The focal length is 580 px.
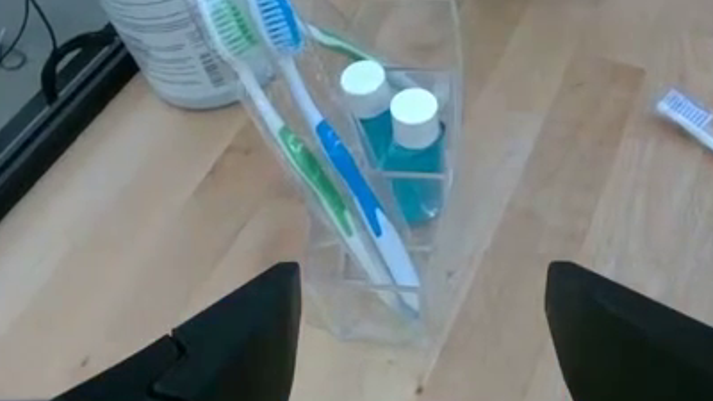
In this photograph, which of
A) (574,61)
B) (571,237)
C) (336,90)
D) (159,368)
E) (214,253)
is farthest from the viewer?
(574,61)

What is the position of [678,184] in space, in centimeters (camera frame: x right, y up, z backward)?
(18.7, 0.9, -33.1)

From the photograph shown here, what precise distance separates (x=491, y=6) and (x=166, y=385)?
42.3cm

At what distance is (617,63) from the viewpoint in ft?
1.262

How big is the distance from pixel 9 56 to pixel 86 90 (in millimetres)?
1679

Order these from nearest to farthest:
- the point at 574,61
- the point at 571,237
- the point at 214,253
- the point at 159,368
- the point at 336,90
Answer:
1. the point at 159,368
2. the point at 336,90
3. the point at 571,237
4. the point at 214,253
5. the point at 574,61

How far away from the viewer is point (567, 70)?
38.8cm

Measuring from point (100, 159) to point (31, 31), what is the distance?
1764 mm

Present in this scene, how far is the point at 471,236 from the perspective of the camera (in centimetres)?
33.5

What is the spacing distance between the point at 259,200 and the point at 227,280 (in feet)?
0.184

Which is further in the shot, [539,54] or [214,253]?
[539,54]

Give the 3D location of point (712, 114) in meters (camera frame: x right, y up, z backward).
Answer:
(0.218, 0.052, -0.346)

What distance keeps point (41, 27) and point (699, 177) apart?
2025mm

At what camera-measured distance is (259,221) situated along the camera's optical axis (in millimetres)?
360

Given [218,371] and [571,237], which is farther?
[571,237]

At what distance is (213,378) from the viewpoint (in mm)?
66

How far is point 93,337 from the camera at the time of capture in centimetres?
33.6

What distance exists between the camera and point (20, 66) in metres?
1.766

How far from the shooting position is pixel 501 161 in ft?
1.175

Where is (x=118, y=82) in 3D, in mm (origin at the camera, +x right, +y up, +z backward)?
(-180, 89, -437)

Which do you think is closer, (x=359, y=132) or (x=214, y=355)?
(x=214, y=355)

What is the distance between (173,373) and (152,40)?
1.097ft

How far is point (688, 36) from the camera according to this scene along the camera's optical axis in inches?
15.26
